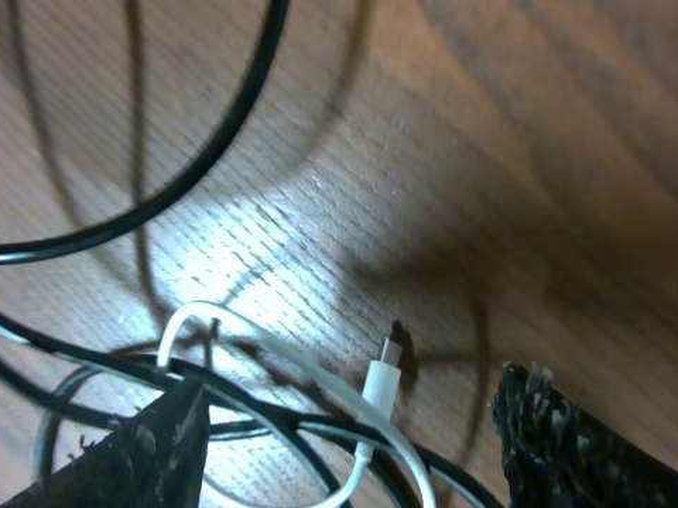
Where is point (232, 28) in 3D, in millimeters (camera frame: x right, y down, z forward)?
(-29, -60, 122)

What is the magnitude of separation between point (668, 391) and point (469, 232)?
0.064 metres

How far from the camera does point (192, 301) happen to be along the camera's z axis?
0.455ft

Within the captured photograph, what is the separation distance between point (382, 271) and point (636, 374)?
0.228ft

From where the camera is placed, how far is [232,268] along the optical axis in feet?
0.442

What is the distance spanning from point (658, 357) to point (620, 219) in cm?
3.7

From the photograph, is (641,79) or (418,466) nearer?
(641,79)

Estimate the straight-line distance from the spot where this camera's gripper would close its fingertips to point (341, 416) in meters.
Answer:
0.043

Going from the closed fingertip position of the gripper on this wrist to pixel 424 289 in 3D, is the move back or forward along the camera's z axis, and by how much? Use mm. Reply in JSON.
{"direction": "forward", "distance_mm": 28}

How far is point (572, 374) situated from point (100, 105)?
15.2 centimetres

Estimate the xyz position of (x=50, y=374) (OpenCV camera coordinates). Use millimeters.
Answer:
(-100, 42, 157)

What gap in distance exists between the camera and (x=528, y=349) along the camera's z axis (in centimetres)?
12.0

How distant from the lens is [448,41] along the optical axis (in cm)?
11.1

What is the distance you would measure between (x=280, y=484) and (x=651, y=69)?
0.152 meters

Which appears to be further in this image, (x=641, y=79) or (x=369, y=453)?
(x=369, y=453)

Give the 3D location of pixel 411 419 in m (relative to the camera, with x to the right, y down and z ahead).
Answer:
(0.021, 0.047, 0.131)

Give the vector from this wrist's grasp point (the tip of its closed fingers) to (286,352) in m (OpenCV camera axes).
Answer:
(-0.016, -0.006, 0.040)

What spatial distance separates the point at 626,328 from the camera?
11.4cm

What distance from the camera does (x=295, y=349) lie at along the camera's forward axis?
5.31 inches

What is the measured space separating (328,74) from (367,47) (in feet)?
0.039

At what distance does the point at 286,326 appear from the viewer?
134 mm

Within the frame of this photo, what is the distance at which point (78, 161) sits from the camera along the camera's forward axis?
5.50 inches

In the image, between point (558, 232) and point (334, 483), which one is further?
point (334, 483)

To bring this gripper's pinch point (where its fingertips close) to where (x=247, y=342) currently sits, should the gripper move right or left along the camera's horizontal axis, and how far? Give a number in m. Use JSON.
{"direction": "left", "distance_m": 0.027}

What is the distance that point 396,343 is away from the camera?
127mm
